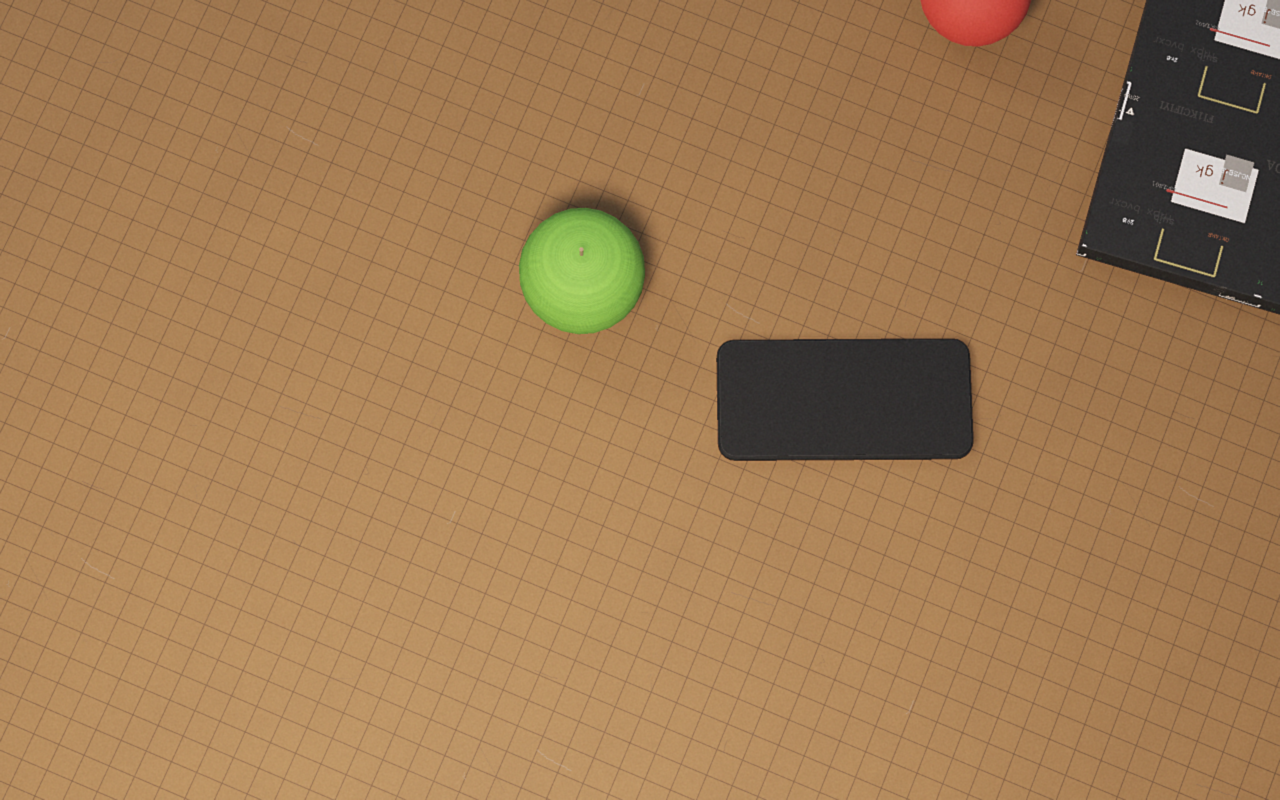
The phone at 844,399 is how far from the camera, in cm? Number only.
167

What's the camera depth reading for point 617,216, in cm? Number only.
170

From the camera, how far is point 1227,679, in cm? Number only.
163

